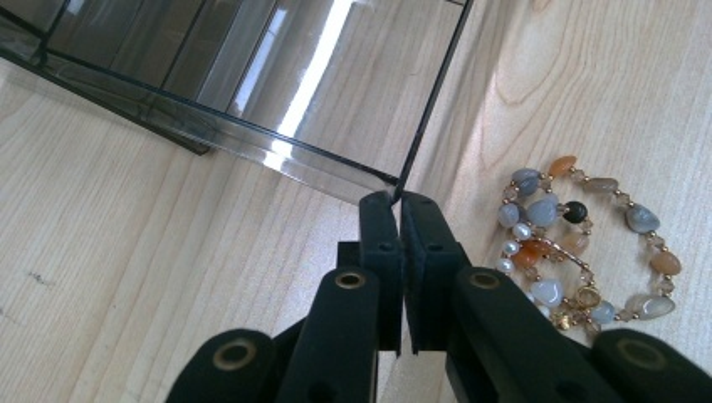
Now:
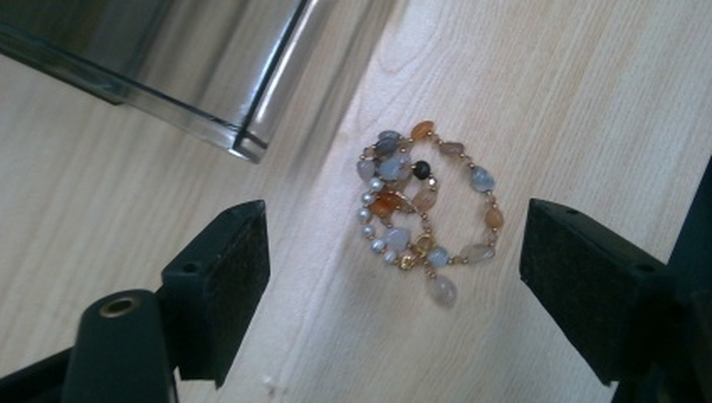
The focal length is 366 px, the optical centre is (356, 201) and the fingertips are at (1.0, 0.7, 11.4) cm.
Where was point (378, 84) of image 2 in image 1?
[501, 118]
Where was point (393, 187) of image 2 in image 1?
[542, 233]
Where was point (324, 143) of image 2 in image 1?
[444, 185]
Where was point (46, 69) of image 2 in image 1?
[139, 120]
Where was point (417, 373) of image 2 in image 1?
out of view
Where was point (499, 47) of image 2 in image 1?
[637, 70]
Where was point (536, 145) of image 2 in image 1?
[699, 175]
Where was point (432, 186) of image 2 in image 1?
[587, 230]
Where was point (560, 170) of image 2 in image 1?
out of view
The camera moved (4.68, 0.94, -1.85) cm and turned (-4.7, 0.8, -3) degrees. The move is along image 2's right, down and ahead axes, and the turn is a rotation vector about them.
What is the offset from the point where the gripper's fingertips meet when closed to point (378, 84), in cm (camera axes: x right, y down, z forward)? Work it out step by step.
Match in image 1: (501, 118)
Lens distortion: small
Without the rotation = (501, 118) rotated by (4.7, -0.8, 3) degrees = (503, 94)
Shift in x = 503 − 378 = 125 px
Pixels from centre = 503 − 356 = 147 px
Depth = (focal length × move right − pixels from centre × move ahead) ÷ shift = (366 × 4.68 − 147 × (-1.85)) ÷ 125 = (1712.88 − (-271.95)) ÷ 125 = 1984.83 ÷ 125 = 15.9 cm
Right of the camera = (x − centre x) × depth ÷ focal length = (378 − 356) × 15.9 ÷ 366 = 1.0 cm
Down from the camera = (y − centre y) × depth ÷ focal length = (84 − 201) × 15.9 ÷ 366 = -5.1 cm
Offset = (right, down, depth) − fingertips = (1.0, -5.1, 15.9) − (1.0, 0.7, 11.4) = (0.0, -5.8, 4.5) cm
If I closed now, would that point be between the fingertips? no
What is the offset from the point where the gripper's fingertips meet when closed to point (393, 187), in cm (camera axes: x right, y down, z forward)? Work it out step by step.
Match in image 1: (542, 233)
Lens distortion: small
Without the rotation = (542, 233) rotated by (4.7, -0.8, 3) degrees = (534, 212)
Shift in x = 534 − 393 = 141 px
Pixels from centre = 534 − 356 = 178 px
Depth = (focal length × move right − pixels from centre × move ahead) ÷ shift = (366 × 4.68 − 178 × (-1.85)) ÷ 141 = (1712.88 − (-329.3)) ÷ 141 = 2042.18 ÷ 141 = 14.5 cm
Right of the camera = (x − centre x) × depth ÷ focal length = (393 − 356) × 14.5 ÷ 366 = 1.5 cm
Down from the camera = (y − centre y) × depth ÷ focal length = (187 − 201) × 14.5 ÷ 366 = -0.6 cm
Offset = (right, down, depth) − fingertips = (1.5, -0.6, 14.5) − (1.0, 0.7, 11.4) = (0.5, -1.3, 3.1) cm
If I closed now, would that point be between the fingertips? no
